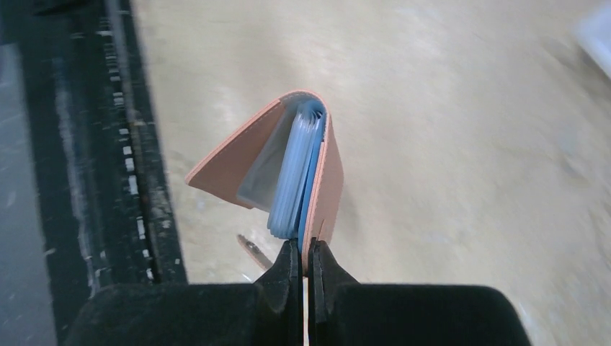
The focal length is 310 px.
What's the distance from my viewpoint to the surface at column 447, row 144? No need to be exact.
11 in
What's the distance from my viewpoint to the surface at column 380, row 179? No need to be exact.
11 in
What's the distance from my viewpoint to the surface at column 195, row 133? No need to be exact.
12 in
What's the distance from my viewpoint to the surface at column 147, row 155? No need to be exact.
13 in
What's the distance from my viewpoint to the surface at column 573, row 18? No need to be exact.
10 in
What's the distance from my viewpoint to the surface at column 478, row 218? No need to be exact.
10 in
